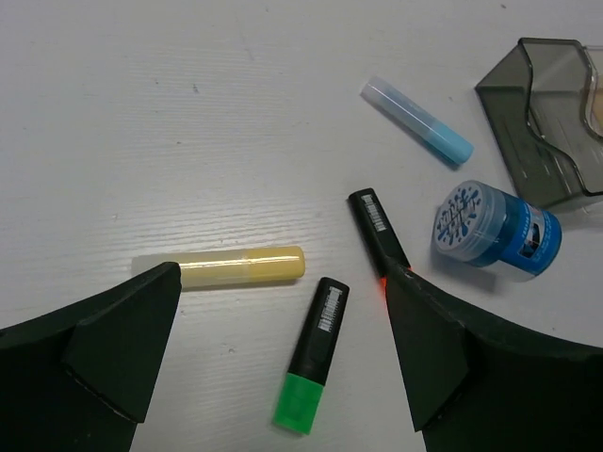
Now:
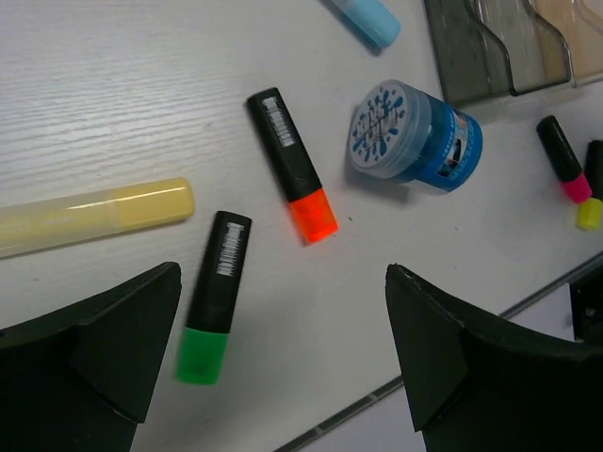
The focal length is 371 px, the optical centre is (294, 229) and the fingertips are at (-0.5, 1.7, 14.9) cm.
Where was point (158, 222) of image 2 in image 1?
[276, 278]
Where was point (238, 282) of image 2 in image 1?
[336, 340]
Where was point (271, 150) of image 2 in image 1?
[367, 234]
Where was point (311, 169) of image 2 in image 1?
[400, 251]
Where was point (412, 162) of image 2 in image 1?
[491, 244]
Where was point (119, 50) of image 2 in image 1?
[262, 160]
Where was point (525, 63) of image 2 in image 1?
[601, 178]
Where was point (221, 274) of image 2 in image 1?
[321, 329]
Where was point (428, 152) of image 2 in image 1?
[506, 234]
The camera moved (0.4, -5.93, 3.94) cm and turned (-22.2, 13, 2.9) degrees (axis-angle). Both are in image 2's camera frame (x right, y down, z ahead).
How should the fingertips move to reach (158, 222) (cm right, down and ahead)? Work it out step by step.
Same point in image 1: (276, 278)
Lens distortion: small
Without the rotation = (276, 278) rotated by (22.2, -13, -2.9) degrees = (185, 134)
Parallax in y = 134 − 222 = -88 px
Pixels from centre = 134 − 229 = -95 px
Depth = (focal length × move down − pixels from centre × move ahead) / parallax = (371 × (-5.93) − (-95) × 3.94) / (-88) = (-2200.03 − (-374.3)) / (-88) = -1825.73 / (-88) = 20.7 cm
Right of the camera = (x − centre x) × depth / focal length = (158 − 294) × 20.7 / 371 = -7.6 cm
Down from the camera = (y − centre y) × depth / focal length = (222 − 229) × 20.7 / 371 = -0.4 cm
From the fingertips = (right, down, depth) − fingertips = (-7.6, -0.4, 20.7) − (-0.5, 1.7, 14.9) = (-7.1, -2.1, 5.8) cm
Between the fingers? no
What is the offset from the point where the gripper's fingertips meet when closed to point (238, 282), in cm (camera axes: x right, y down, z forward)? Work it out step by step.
Same point in image 1: (336, 340)
Lens distortion: small
Without the rotation = (336, 340) rotated by (22.2, -13, -2.9) degrees = (252, 192)
Parallax in y = 192 − 282 = -90 px
Pixels from centre = 192 − 229 = -37 px
Depth = (focal length × move down − pixels from centre × move ahead) / parallax = (371 × (-5.93) − (-37) × 3.94) / (-90) = (-2200.03 − (-145.78)) / (-90) = -2054.25 / (-90) = 22.8 cm
Right of the camera = (x − centre x) × depth / focal length = (238 − 294) × 22.8 / 371 = -3.4 cm
Down from the camera = (y − centre y) × depth / focal length = (282 − 229) × 22.8 / 371 = 3.3 cm
From the fingertips = (right, down, depth) − fingertips = (-3.4, 3.3, 22.8) − (-0.5, 1.7, 14.9) = (-2.9, 1.6, 7.9) cm
Between the fingers? no
